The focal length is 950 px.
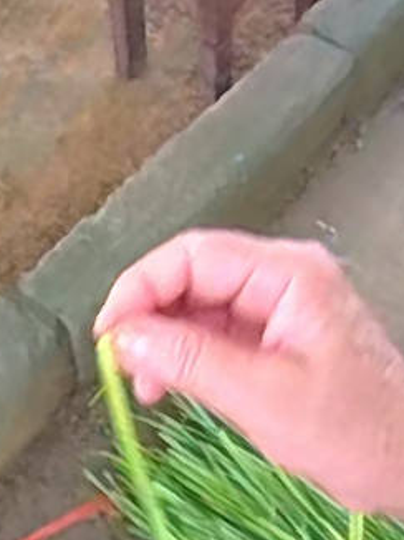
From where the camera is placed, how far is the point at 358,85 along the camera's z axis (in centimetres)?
124.4

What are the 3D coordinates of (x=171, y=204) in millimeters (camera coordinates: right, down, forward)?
(-32, -68, 992)

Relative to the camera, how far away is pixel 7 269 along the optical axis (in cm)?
107.2

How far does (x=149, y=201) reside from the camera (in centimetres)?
98.9

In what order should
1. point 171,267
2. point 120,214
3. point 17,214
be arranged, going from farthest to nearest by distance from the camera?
1. point 17,214
2. point 120,214
3. point 171,267

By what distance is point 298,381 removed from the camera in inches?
11.61

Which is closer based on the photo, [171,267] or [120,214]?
[171,267]

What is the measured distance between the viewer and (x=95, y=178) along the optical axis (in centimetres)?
114.0

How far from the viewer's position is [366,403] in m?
0.29

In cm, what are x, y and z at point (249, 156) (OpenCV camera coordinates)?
(5.1, -12.4, 103.9)

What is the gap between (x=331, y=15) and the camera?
1205mm

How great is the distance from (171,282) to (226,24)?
2.764ft

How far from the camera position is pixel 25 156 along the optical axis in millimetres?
1172

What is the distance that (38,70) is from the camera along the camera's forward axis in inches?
50.28

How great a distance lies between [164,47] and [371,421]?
1.09 meters

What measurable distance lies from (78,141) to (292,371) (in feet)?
3.12

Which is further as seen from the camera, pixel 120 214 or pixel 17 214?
pixel 17 214

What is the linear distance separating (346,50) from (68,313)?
52.9 cm

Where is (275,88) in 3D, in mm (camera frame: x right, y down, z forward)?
(82, -202, 1062)

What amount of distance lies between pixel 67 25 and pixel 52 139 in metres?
0.23

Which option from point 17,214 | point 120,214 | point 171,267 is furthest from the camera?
point 17,214

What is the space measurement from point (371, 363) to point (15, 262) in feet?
2.68
